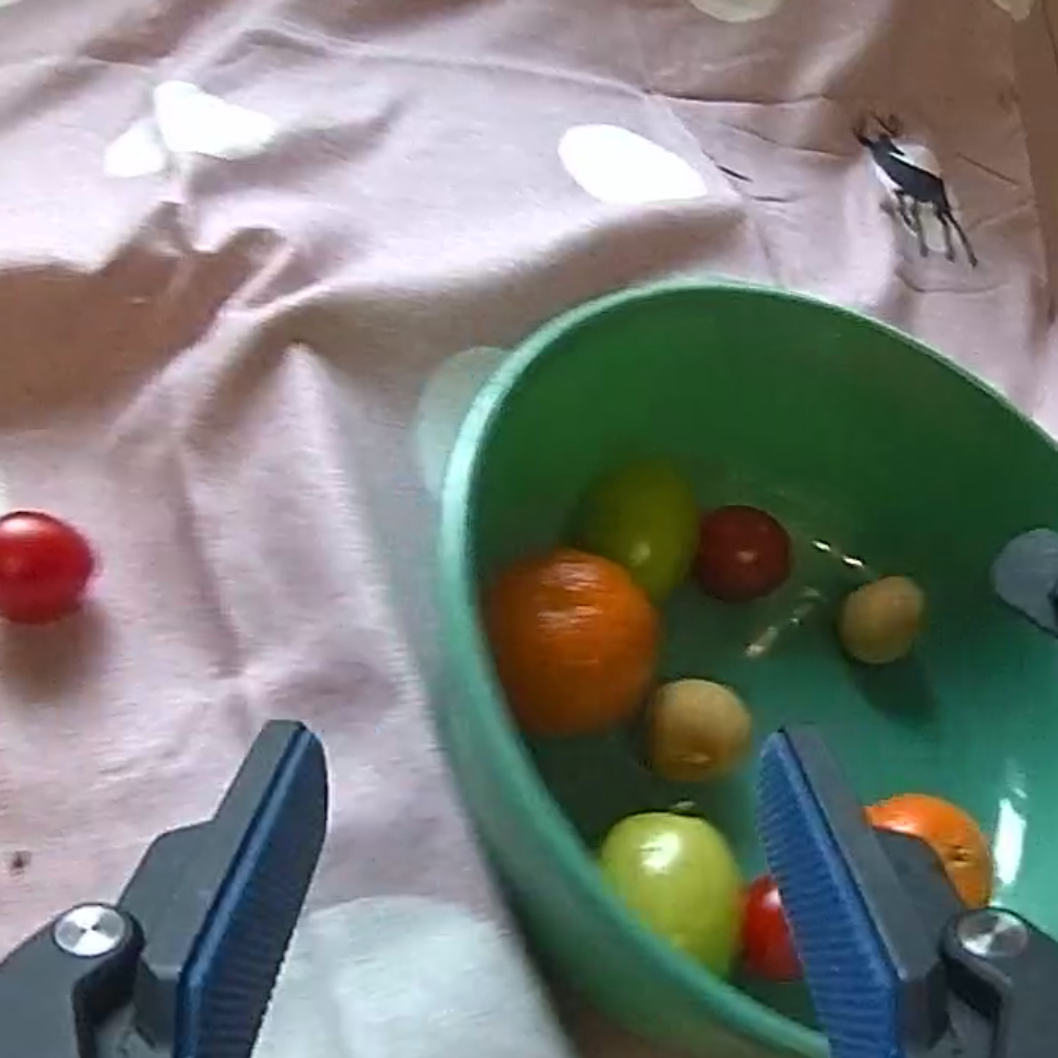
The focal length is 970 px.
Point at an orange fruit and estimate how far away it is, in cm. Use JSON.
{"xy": [572, 627], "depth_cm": 20.9}
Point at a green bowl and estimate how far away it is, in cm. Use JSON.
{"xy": [800, 406], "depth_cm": 26.8}
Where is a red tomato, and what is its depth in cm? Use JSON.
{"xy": [30, 562], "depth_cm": 19.4}
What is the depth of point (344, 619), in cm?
20.2
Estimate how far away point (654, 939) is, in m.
0.130
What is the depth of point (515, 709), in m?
0.210
